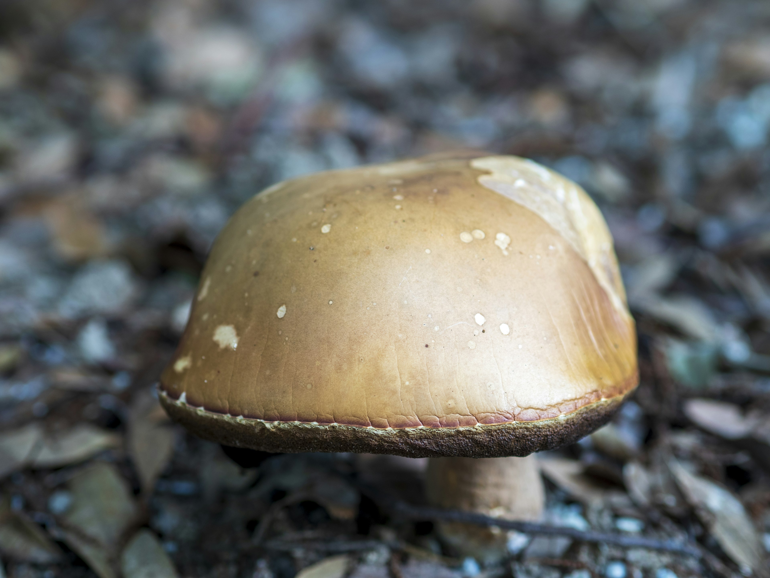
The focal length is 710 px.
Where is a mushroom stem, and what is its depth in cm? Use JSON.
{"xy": [484, 498], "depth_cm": 16.3}
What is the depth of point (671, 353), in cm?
22.2
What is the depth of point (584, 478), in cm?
18.7
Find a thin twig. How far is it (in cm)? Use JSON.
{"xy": [527, 525], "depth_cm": 15.9}
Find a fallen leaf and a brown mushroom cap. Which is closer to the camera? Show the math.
Fallen leaf: at (721, 517), depth: about 17.3 cm
Brown mushroom cap: at (406, 313), depth: about 13.0 cm
Comparison: 13.0 < 17.3
Closer to the camera: brown mushroom cap
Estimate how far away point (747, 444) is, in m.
0.190
